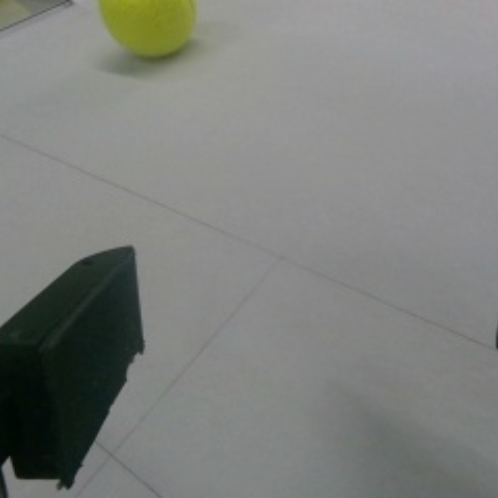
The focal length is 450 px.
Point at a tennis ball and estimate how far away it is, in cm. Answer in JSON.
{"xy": [150, 25], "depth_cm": 29.8}
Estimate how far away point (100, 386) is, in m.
0.08
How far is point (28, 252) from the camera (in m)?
0.20
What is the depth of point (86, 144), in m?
0.26
